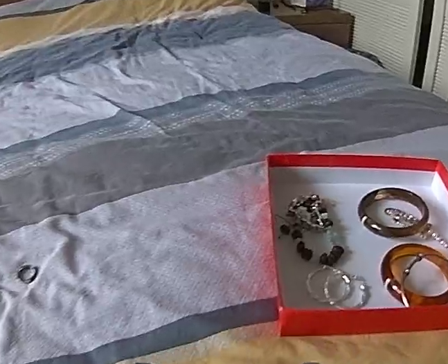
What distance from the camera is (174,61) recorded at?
2.963ft

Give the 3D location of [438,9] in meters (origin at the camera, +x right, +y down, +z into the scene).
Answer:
(0.775, -0.676, 1.346)

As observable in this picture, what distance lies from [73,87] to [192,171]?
450mm

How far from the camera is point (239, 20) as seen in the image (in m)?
1.222

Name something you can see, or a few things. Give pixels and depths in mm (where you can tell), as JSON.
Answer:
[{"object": "brown bangle", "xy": [392, 211]}, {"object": "red box", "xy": [392, 319], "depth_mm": 298}, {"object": "amber bangle", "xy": [422, 284]}, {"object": "dark bead bracelet", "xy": [310, 221]}, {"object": "bedside table", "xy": [313, 19], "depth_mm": 1745}]

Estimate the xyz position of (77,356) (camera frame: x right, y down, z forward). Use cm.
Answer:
(-11.8, 13.5, 30.3)

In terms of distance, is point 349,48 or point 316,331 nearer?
point 316,331

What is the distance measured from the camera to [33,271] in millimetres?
384

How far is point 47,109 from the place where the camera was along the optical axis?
0.740 m

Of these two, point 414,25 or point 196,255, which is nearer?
point 196,255

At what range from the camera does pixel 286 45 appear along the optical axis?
96.0cm

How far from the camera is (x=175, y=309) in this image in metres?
0.338

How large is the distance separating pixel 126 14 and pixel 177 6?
175 millimetres

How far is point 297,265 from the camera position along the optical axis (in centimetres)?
37.6

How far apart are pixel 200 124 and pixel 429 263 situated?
373 mm

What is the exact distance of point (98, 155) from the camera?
561mm

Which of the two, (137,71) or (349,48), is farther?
(349,48)

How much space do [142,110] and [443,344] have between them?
21.74 inches
